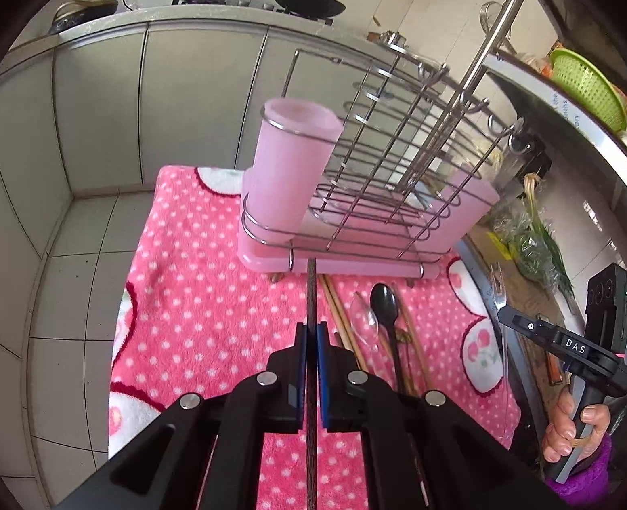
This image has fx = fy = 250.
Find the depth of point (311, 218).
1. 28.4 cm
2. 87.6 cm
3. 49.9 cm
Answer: 1. 28.4 cm
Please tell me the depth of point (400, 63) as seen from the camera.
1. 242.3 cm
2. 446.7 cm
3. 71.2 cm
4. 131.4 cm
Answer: 3. 71.2 cm
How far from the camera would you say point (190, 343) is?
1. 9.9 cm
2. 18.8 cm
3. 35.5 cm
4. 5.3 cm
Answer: 2. 18.8 cm
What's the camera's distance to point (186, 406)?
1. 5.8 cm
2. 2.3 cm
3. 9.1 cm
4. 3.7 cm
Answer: 1. 5.8 cm
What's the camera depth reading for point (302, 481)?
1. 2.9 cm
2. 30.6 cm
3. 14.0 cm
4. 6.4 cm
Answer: 3. 14.0 cm
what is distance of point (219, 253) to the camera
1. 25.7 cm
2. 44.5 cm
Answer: 1. 25.7 cm
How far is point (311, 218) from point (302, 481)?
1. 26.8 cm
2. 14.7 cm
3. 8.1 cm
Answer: 1. 26.8 cm
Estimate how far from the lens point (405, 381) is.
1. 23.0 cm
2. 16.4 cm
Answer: 1. 23.0 cm
